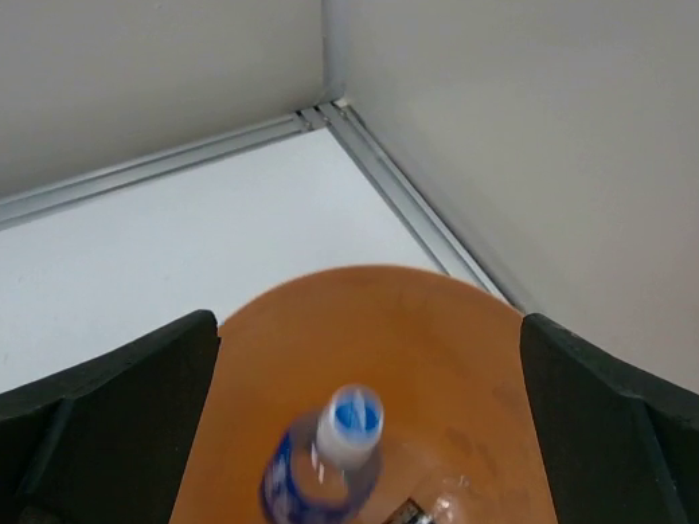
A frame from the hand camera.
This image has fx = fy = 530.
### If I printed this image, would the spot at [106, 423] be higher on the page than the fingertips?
No.

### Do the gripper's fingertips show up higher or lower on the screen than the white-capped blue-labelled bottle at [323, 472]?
The gripper's fingertips are higher in the picture.

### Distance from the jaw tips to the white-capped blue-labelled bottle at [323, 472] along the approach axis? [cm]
I'd say 1.0cm.

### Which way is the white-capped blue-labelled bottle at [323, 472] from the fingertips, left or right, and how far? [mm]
Close to 28mm left.

